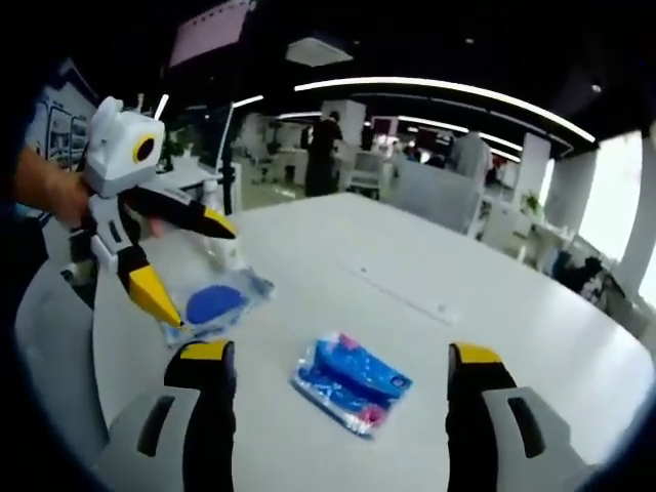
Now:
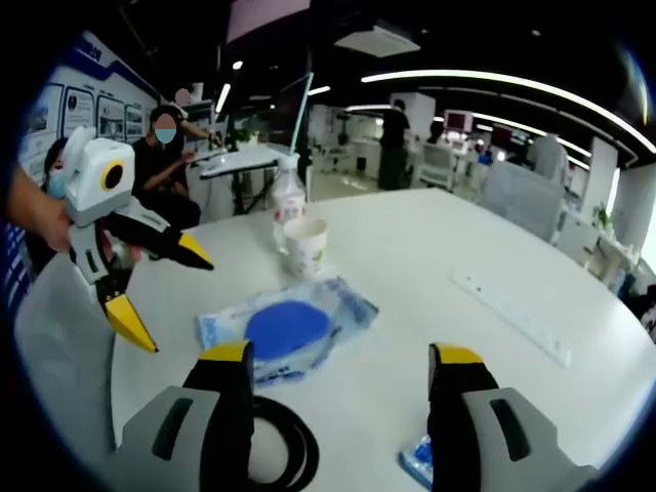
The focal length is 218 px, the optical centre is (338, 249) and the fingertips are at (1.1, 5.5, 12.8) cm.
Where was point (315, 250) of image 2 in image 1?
[230, 249]
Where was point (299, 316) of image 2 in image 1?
[222, 294]
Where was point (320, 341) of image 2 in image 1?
[235, 309]
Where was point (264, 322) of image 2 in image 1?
[199, 300]
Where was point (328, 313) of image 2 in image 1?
[240, 290]
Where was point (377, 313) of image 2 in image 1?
[273, 288]
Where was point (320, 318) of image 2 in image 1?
[235, 294]
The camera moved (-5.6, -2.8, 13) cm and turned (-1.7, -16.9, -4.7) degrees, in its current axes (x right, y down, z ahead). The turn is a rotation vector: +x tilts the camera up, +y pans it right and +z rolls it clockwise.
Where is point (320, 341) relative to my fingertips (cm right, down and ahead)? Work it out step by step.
Same point in image 1: (235, 309)
Lens distortion: large, but it mostly cancels out here
Corrected for the turn = (235, 309) rotated by (1.7, 16.9, 4.7) degrees = (302, 292)
Disparity in y = 292 - 341 = -49 px
Pixels from centre = 292 - 249 = 43 px
Depth = (focal length * move down - pixels from centre * move ahead) / disparity = (218 * (-2.8) - 43 * 13) / (-49) = (-610.4 - 559) / (-49) = -1169.4 / (-49) = 23.9 cm
Right of the camera: about -2.1 cm
Down from the camera: about 10.8 cm
From the fingertips = (right, down, depth) - fingertips = (-2.1, 10.8, 23.9) - (1.1, 5.5, 12.8) = (-3.2, 5.3, 11.1) cm
If I closed now, would that point be between the fingertips? no
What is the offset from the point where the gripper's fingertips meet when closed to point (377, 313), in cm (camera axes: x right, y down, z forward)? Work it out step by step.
Same point in image 1: (273, 288)
Lens distortion: too large to triangulate
Estimated depth: about 25.6 cm
Right of the camera: about 4.9 cm
Down from the camera: about 7.8 cm
From the fingertips = (right, down, depth) - fingertips = (4.9, 7.8, 25.6) - (1.1, 5.5, 12.8) = (3.8, 2.3, 12.8) cm
If I closed now, would that point be between the fingertips? no
